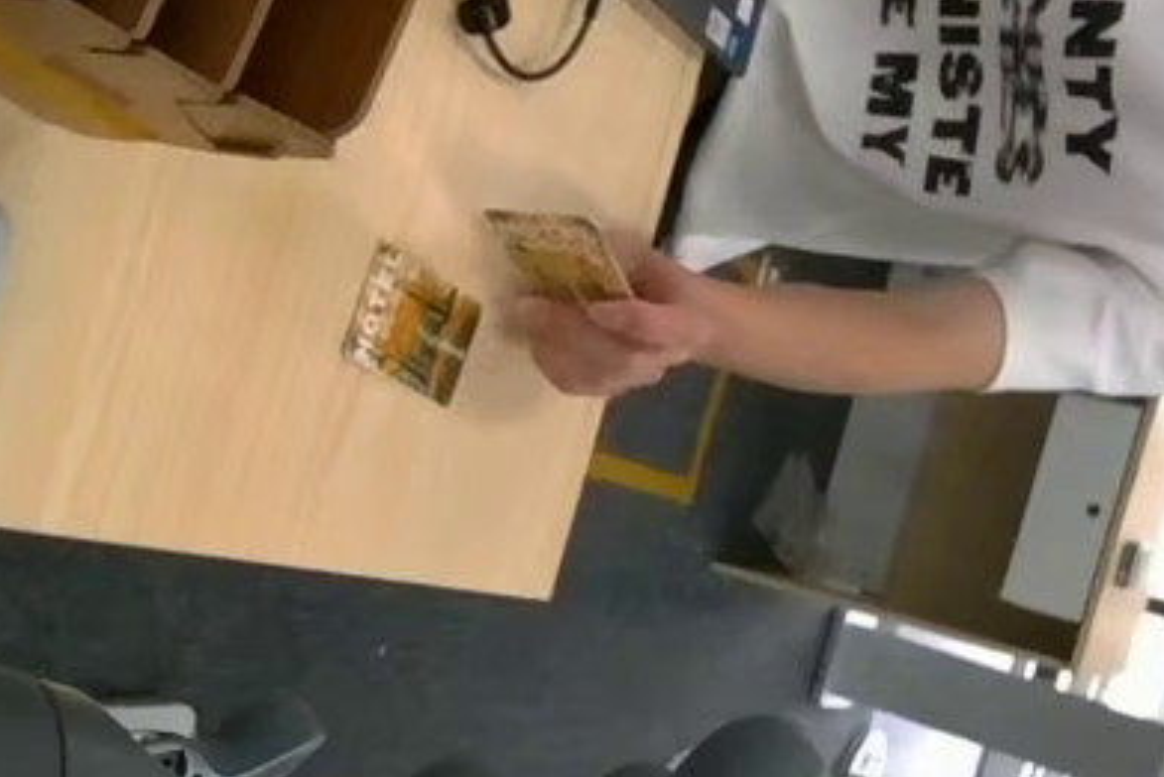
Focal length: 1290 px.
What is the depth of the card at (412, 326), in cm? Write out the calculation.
True size ≈ 5.3 cm
Edges: (389, 376), (438, 274)
Apparent size = √((438 - 389)² + (376 - 274)²) = 113 px
Depth = focal length × true size / apparent size = 1290 × 5.3 / 113 = 60.5 cm
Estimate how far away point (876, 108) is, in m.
0.926
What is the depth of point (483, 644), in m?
2.128
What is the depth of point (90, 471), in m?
0.463
